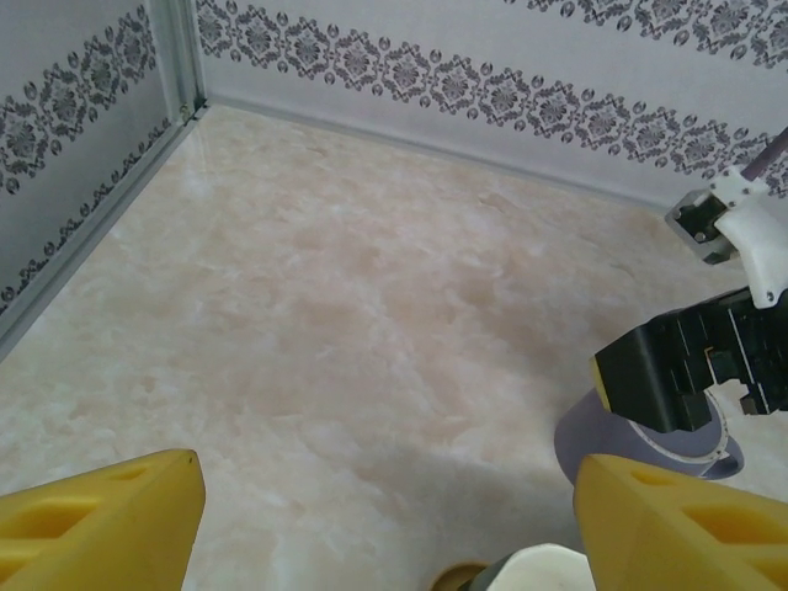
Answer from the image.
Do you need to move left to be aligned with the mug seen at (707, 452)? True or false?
false

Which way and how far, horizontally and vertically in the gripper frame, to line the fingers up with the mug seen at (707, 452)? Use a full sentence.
The alignment correction needed for the mug seen at (707, 452) in the gripper's frame is 186 millimetres right and 132 millimetres down.

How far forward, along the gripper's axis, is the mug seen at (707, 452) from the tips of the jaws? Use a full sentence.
The forward distance from the fingertips along the tool axis to the mug seen at (707, 452) is 145 millimetres.

